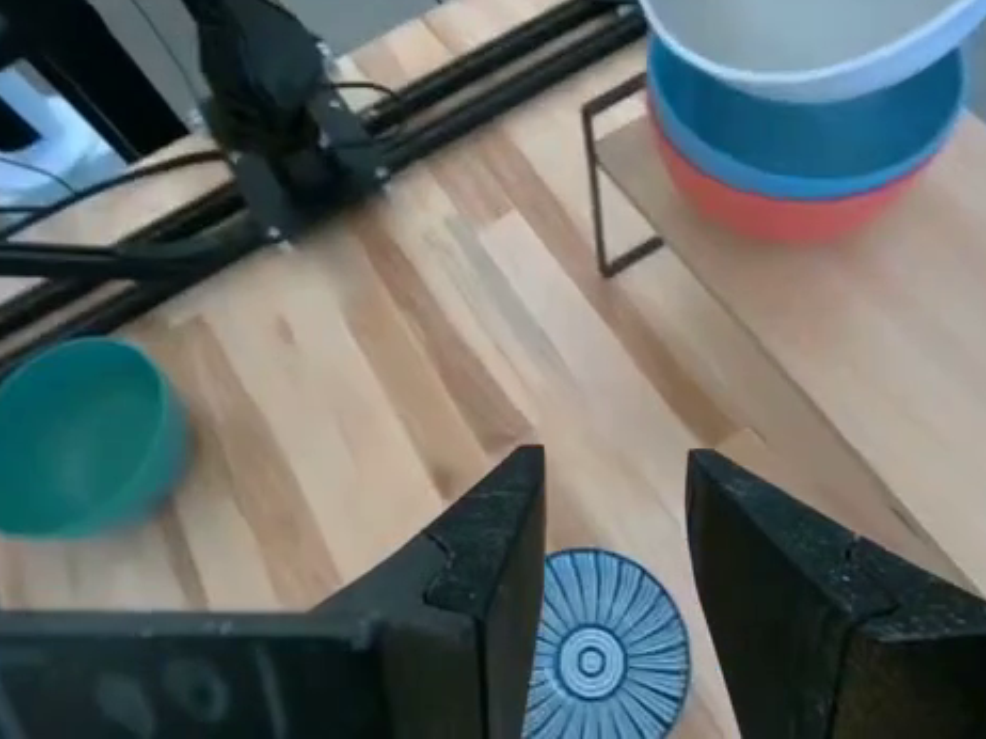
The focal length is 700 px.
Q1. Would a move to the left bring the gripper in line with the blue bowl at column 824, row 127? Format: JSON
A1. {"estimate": false}

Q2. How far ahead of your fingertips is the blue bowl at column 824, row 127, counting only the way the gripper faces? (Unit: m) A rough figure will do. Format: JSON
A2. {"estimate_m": 0.26}

